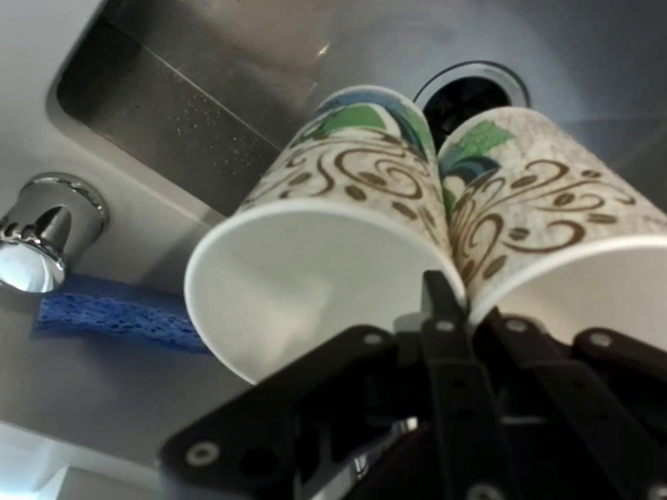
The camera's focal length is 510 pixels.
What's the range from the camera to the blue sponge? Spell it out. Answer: eleven inches
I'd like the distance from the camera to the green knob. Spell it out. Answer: not visible
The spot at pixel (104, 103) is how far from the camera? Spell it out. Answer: thirteen inches
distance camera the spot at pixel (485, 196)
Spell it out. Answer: seven inches
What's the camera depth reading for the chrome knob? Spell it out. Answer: ten inches
